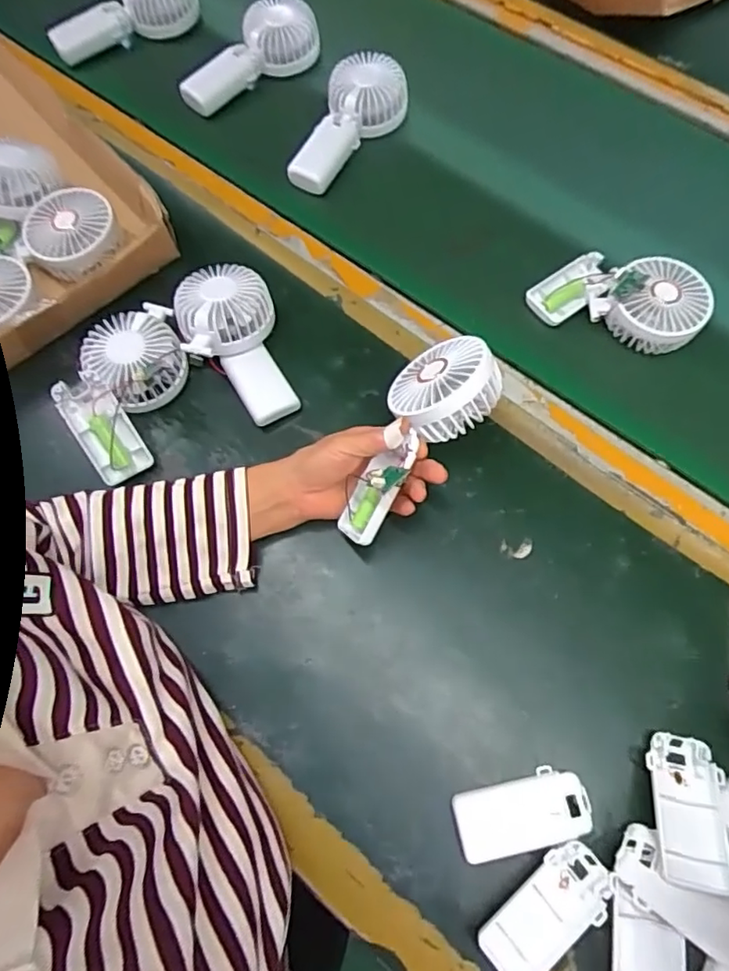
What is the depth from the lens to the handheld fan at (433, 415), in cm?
44.3
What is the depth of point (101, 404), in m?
0.49
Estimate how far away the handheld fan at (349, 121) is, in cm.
62.9
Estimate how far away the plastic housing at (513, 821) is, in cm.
40.9
